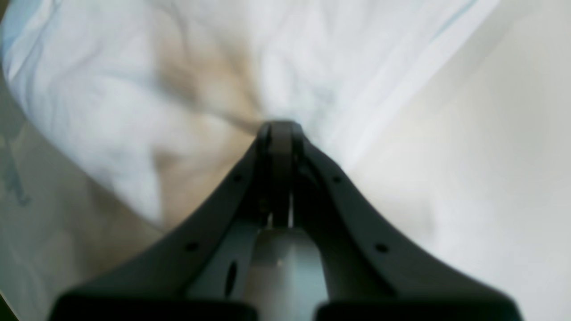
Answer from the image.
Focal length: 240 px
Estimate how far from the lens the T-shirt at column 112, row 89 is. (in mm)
roughly 135 millimeters
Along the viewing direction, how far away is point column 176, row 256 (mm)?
roughly 54 millimeters
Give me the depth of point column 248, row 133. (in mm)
roughly 128 millimeters
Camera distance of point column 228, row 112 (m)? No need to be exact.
roughly 0.13 meters
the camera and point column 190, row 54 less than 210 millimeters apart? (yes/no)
yes
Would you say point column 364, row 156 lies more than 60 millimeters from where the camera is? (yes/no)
yes
